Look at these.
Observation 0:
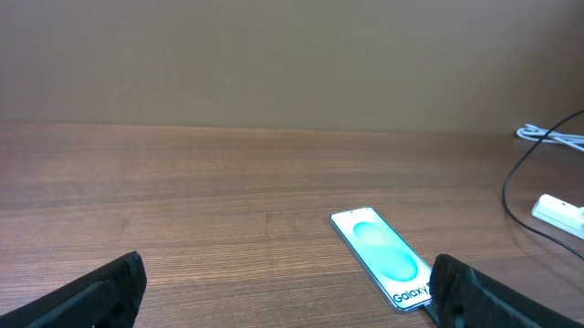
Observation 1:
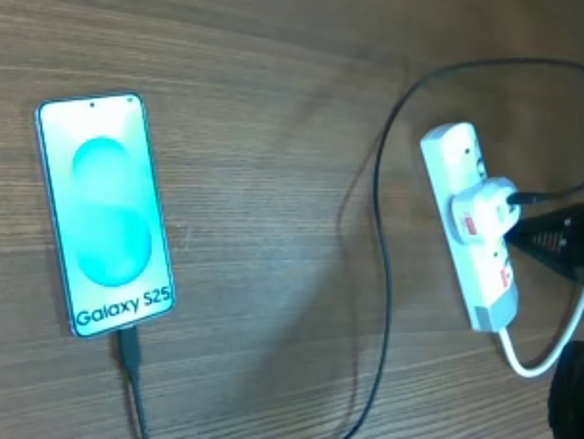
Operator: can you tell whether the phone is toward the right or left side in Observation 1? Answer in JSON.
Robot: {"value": "left"}
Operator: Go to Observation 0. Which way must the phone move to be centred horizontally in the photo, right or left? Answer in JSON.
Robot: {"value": "left"}
